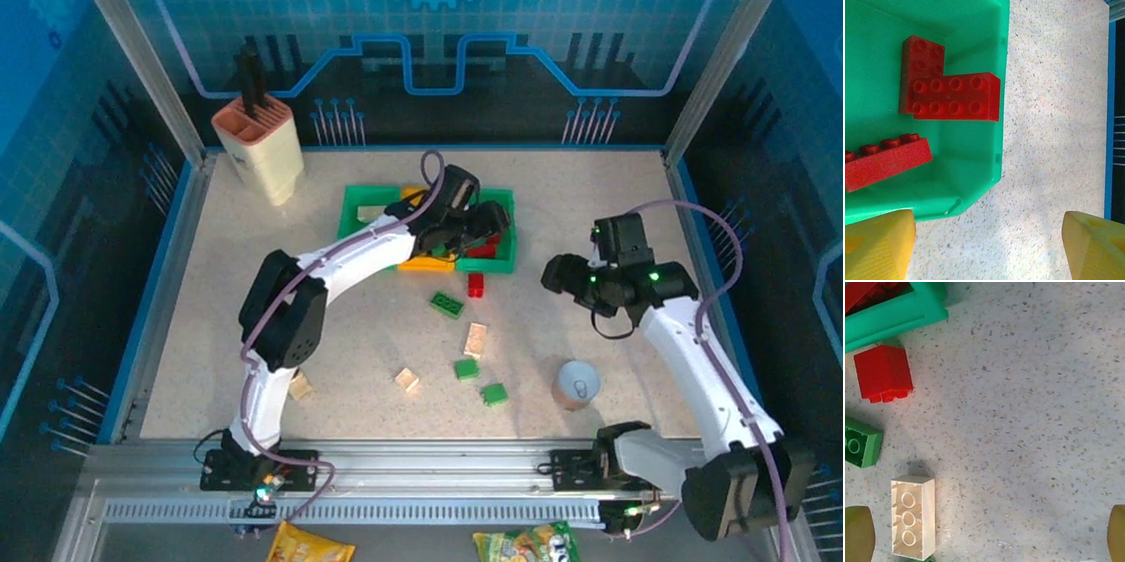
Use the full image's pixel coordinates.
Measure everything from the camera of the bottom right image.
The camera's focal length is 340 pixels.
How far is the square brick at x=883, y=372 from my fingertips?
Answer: 8.2 inches
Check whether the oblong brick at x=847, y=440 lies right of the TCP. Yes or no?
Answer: no
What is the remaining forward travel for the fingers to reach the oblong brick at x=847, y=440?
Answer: 7.4 inches
